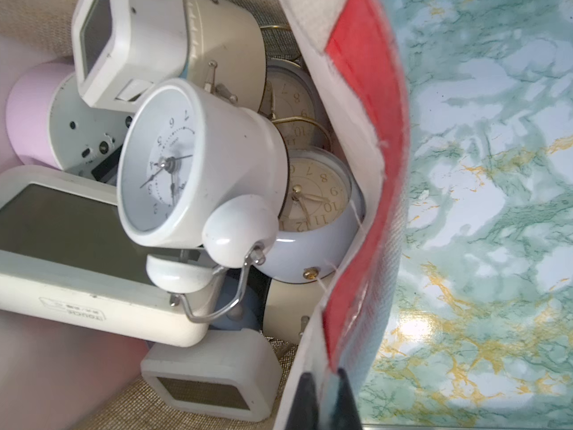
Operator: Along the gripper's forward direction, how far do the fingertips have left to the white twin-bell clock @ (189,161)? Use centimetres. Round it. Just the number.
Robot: 6
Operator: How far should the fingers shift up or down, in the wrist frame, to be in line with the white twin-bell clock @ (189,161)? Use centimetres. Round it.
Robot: 5 up
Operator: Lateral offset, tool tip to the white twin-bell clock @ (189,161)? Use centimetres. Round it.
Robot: 5 to the left
